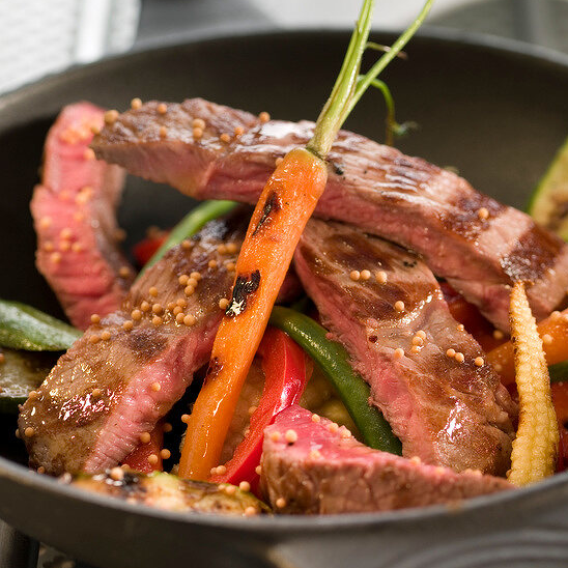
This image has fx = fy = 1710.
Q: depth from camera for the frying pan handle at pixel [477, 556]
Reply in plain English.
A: Looks like 36.6 cm.
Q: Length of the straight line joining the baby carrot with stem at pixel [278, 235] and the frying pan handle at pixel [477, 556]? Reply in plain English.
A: About 11.8 cm, straight-line.
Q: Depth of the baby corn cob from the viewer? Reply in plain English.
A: Depth: 43.7 cm.
